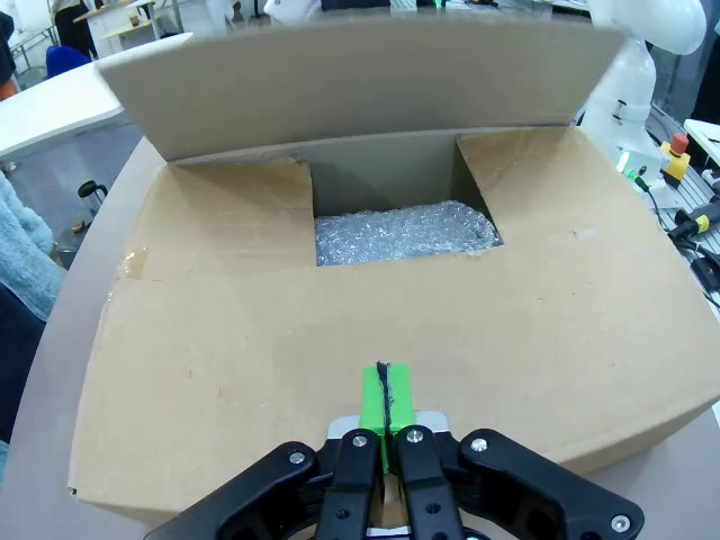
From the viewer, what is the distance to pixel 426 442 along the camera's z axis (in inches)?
3.98

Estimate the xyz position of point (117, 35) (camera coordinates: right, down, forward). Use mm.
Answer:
(-2127, -2111, 2698)

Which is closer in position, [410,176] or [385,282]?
[385,282]

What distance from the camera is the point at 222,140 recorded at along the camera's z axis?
27.8 centimetres

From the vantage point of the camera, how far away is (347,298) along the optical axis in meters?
0.201

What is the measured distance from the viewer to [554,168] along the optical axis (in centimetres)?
26.9

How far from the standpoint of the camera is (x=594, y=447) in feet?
0.467

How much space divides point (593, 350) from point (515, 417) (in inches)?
2.19

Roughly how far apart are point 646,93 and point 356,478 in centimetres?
70.6

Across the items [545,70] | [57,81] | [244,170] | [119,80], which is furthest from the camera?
[57,81]

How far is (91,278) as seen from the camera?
358mm

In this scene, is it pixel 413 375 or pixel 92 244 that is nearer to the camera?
pixel 413 375

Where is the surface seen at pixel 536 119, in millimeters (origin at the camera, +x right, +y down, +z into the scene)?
(144, -125, 293)

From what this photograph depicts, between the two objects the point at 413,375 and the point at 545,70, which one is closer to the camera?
the point at 413,375

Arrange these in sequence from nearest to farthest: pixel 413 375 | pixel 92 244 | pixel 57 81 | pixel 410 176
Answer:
pixel 413 375 < pixel 410 176 < pixel 92 244 < pixel 57 81

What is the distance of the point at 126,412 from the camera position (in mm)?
161

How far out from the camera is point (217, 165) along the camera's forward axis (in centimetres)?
29.3

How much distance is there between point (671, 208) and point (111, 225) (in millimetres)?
886

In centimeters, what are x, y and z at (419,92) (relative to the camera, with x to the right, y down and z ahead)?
(4.0, -12.1, 25.1)

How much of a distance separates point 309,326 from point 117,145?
2.927 metres

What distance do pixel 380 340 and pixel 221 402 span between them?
0.253 feet

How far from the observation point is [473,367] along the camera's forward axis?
0.172m

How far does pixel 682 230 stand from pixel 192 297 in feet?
2.293
